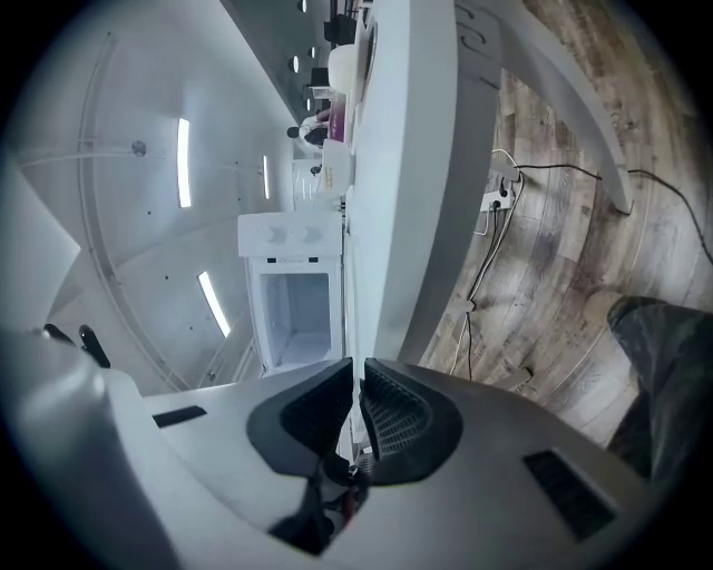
i need the depth for the point at column 466, row 340
95.3 centimeters
Which one is more distant from the lens: the point at column 282, row 302 or the point at column 237, row 338?
The point at column 237, row 338
For this image, determine the depth of the point at column 300, row 334.
66.1 centimeters
Could you estimate how far the point at column 513, row 262 is from the camera?
63.9 centimeters
